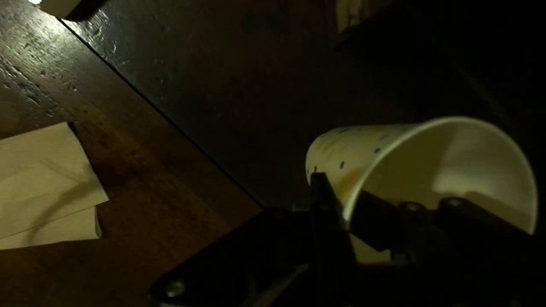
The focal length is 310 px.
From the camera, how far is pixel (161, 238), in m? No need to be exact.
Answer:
0.33 m, roughly.
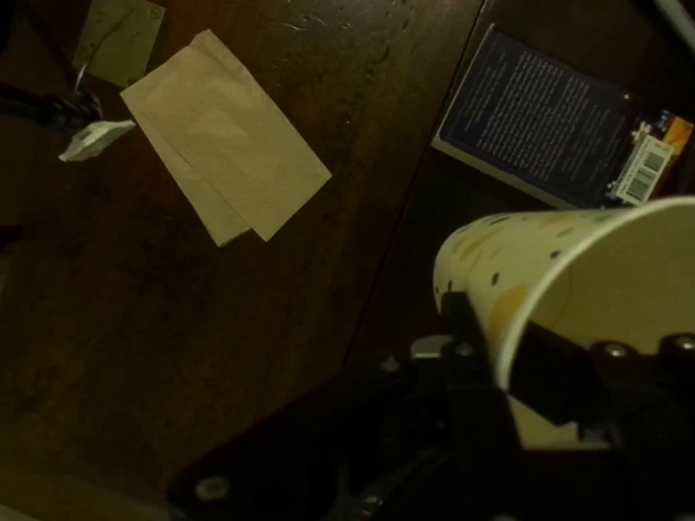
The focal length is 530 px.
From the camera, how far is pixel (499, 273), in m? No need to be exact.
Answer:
0.15 m, roughly.
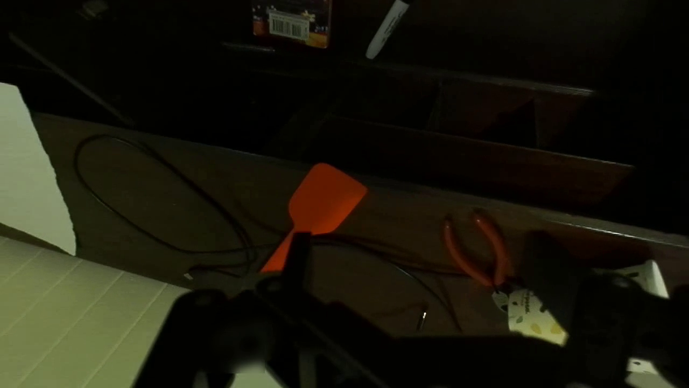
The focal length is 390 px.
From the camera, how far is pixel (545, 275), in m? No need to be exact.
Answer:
0.14 m, roughly.
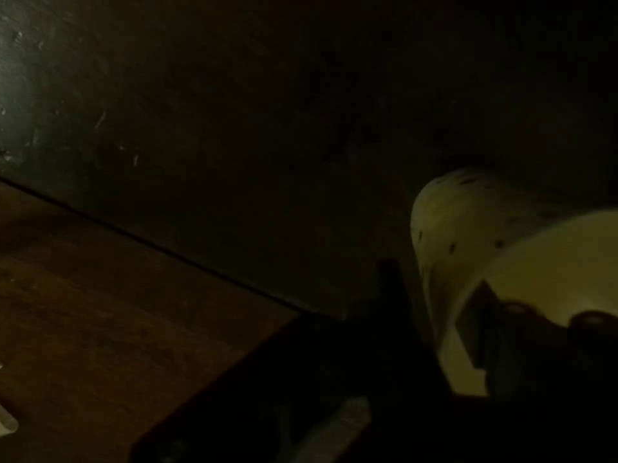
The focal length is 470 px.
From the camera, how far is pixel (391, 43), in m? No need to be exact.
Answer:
0.20 m, roughly.
